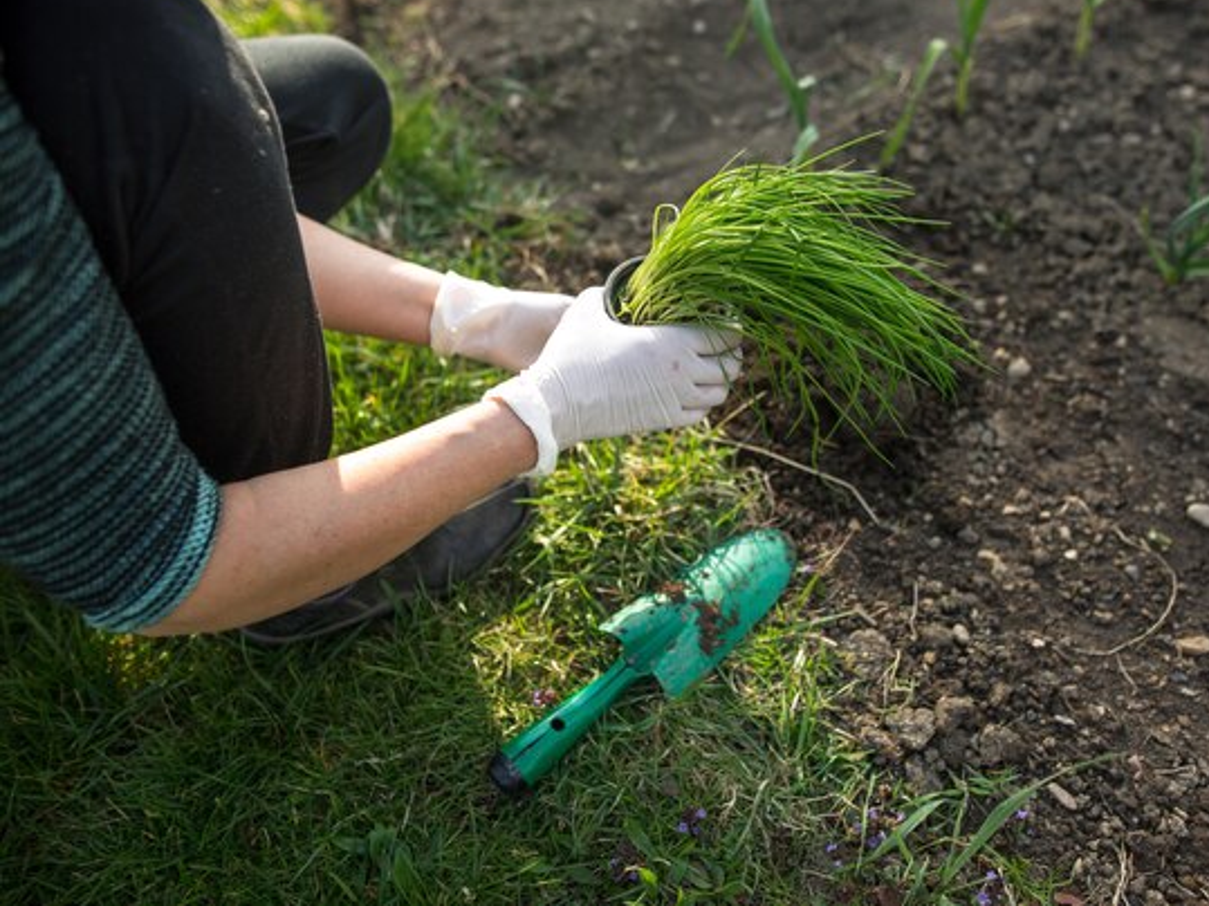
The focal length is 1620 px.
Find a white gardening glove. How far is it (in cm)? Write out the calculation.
Position in the image: (617, 380)
Edges: (490, 398), (739, 355)
Apparent span = √((739 - 490)² + (398 - 355)²) = 253 px
Real span ≈ 16.2 cm
Depth = focal length × real span / apparent span = 1620 × 16.2 / 253 = 103.7 cm
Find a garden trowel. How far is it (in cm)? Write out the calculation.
Position in the image: (662, 644)
Edges: (496, 783), (788, 539)
Apparent span = √((788 - 496)² + (783 - 539)²) = 381 px
Real span ≈ 25.4 cm
Depth = focal length × real span / apparent span = 1620 × 25.4 / 381 = 108.0 cm
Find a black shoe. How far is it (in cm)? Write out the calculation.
Position in the image: (411, 570)
Edges: (261, 644), (530, 507)
Apparent span = √((530 - 261)² + (644 - 507)²) = 302 px
Real span ≈ 21.3 cm
Depth = focal length × real span / apparent span = 1620 × 21.3 / 302 = 114.3 cm
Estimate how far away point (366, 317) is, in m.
1.151
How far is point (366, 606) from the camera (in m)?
1.125
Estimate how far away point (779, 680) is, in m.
1.106
